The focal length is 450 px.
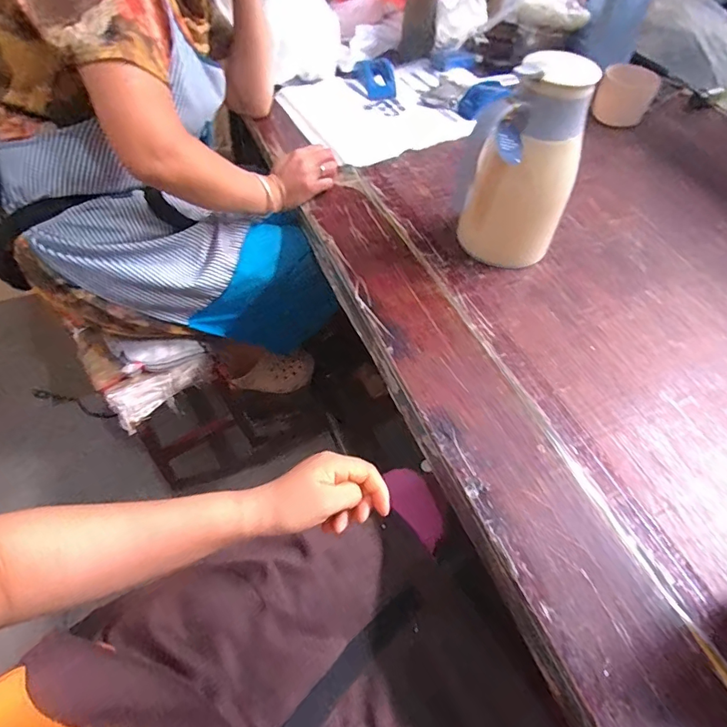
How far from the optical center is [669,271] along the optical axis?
685 millimetres

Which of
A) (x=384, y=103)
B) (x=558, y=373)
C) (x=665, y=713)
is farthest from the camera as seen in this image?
(x=384, y=103)

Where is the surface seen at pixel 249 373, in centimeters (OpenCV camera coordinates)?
(-27.3, 2.5, 108.4)

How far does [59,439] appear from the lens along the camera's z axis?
125.4 cm

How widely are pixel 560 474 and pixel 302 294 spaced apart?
52.5cm

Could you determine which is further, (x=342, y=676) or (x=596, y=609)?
(x=342, y=676)

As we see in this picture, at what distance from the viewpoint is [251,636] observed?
45.3cm

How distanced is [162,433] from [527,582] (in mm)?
853

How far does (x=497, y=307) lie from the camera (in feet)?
2.087

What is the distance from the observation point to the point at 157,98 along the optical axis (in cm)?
53.8

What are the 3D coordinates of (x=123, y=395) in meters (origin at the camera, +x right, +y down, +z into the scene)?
(-0.426, 0.057, 0.802)

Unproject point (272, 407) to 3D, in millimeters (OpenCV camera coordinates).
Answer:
(-258, 124, 1284)

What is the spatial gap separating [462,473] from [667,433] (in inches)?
9.90

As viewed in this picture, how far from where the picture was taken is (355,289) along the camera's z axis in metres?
0.636

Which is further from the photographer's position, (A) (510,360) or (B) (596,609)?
(A) (510,360)

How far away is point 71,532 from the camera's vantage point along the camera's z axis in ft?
1.158

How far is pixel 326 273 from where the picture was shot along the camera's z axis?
0.708 meters

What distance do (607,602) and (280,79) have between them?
3.445 feet

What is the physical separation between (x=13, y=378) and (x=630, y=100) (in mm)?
2035

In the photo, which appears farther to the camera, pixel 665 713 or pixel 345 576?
pixel 345 576

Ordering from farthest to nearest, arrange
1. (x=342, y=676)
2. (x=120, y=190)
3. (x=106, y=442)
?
(x=106, y=442), (x=120, y=190), (x=342, y=676)

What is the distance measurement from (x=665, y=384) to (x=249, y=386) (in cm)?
84.4

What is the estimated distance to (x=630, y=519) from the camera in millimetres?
470
